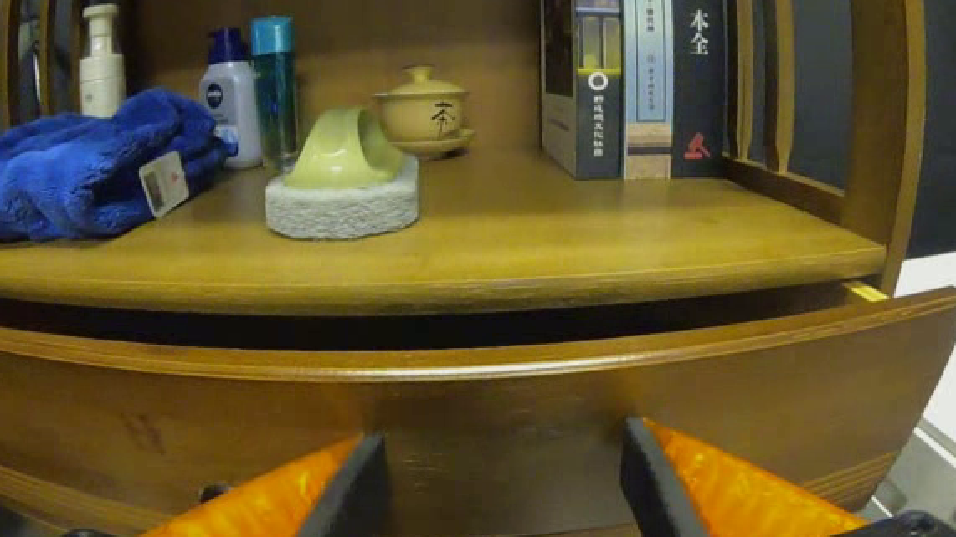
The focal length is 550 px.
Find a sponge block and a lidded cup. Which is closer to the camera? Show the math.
Sponge block: pixel (344, 186), depth ≈ 25.1 cm
Lidded cup: pixel (424, 107), depth ≈ 44.2 cm
Depths: 25.1 < 44.2
Closer: sponge block
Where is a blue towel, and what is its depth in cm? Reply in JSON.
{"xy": [72, 174], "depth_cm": 22.3}
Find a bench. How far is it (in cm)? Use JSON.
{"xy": [483, 241], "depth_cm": 24.0}
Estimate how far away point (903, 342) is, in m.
0.139
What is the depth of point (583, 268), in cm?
20.5
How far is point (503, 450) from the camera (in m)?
0.137
